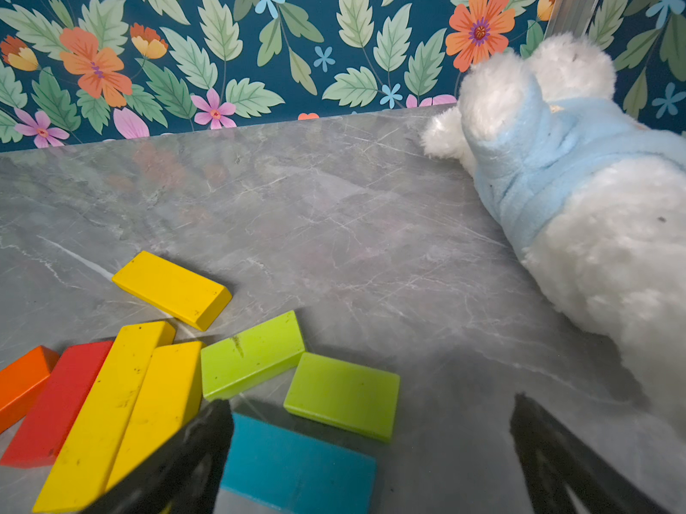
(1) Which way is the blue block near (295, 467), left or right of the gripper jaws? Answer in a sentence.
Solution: For the blue block near (295, 467), it's left.
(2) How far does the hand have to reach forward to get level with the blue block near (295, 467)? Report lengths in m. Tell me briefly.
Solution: About 0.020 m.
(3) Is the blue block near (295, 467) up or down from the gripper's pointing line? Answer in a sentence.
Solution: Go down.
